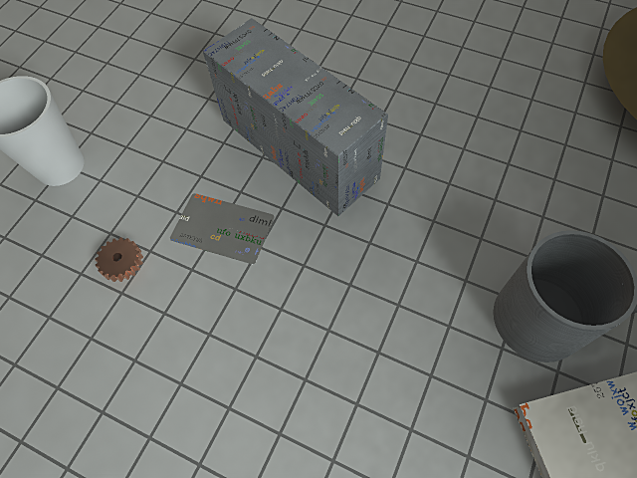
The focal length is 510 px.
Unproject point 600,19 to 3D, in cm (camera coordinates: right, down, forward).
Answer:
(32.6, -25.4, 59.0)

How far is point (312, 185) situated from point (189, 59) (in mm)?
235

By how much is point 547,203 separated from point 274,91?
27.4cm

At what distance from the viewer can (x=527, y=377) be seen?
408 millimetres

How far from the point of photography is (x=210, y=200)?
0.494m

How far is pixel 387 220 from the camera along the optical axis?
0.478 meters

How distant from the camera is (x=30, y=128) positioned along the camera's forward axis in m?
0.430

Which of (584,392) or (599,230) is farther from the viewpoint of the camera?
(599,230)

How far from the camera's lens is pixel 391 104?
542mm

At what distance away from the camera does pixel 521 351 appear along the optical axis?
0.410 metres

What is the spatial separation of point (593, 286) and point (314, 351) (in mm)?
227

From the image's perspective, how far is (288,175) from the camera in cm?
50.5

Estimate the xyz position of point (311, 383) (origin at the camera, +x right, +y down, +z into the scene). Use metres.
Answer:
(-0.006, 0.117, 0.411)

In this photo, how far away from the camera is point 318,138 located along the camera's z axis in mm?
406

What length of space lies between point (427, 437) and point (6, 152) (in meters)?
0.431
